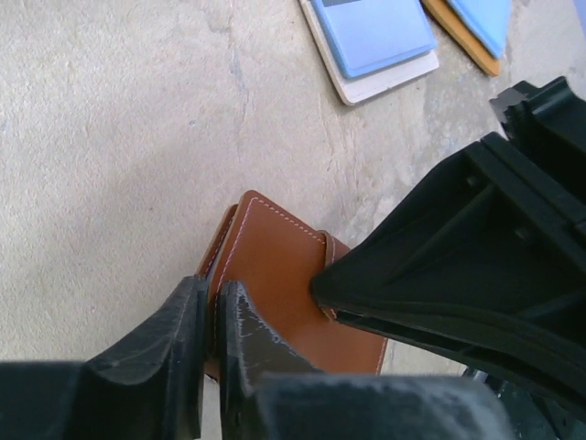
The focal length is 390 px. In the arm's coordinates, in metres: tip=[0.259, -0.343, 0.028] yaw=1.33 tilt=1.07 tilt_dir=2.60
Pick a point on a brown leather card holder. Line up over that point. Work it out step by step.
Brown leather card holder: at (268, 252)
Going straight down, the gripper lands at: (194, 287)
Gap right in the picture ≈ 0.023 m
Gap up in the picture ≈ 0.014 m
Picture right, in the arm's axes = (cos(yaw), sin(yaw)) = (cos(1.33), sin(1.33)) = (0.238, 0.971)
Picture up, in the arm's axes = (-sin(yaw), cos(yaw)) = (-0.971, 0.238)
Move = gap right × picture right + gap up × picture up = 0.023 × (0.238, 0.971) + 0.014 × (-0.971, 0.238) = (-0.008, 0.026) m
New position = tip + move = (0.259, -0.343) + (-0.008, 0.026) = (0.251, -0.317) m
Length of the move = √((-0.008)² + 0.026²) = 0.027 m
Already lined up (within 0.02 m)? 0.027 ≥ 0.02, so no
